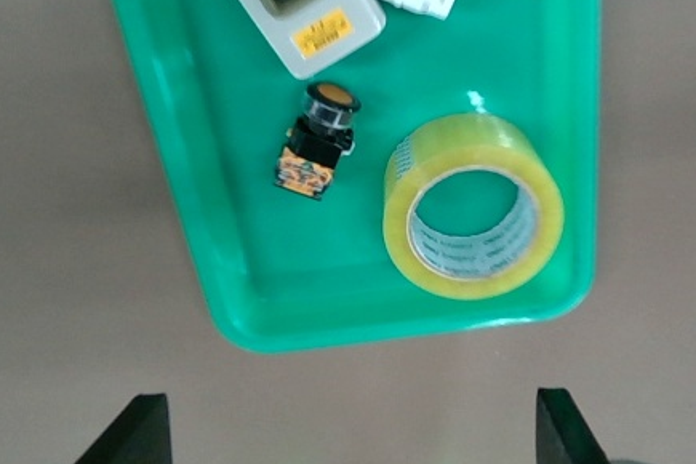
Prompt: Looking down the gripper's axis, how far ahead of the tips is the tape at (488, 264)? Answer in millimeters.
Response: 239 mm

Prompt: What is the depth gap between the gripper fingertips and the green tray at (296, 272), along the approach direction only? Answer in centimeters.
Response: 27.9 cm

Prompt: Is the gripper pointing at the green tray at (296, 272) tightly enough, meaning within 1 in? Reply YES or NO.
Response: NO

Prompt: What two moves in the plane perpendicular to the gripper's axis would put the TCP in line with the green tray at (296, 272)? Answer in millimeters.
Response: left by 61 mm, down by 37 mm

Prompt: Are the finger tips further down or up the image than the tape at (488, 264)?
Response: down

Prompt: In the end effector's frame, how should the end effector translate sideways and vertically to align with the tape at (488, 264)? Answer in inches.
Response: right by 2.8 in, down by 0.8 in

